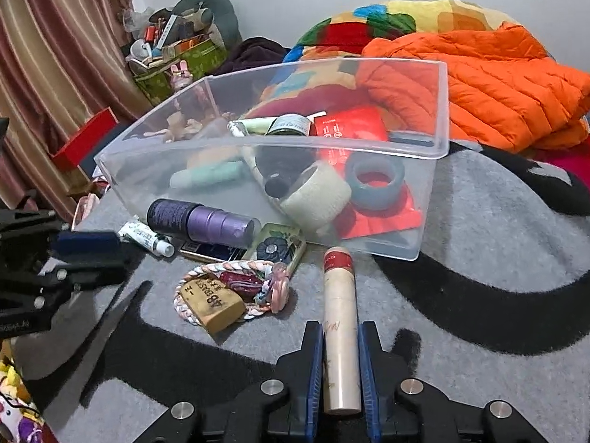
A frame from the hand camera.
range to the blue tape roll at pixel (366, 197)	13.3 centimetres
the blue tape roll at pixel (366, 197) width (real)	2.5 centimetres
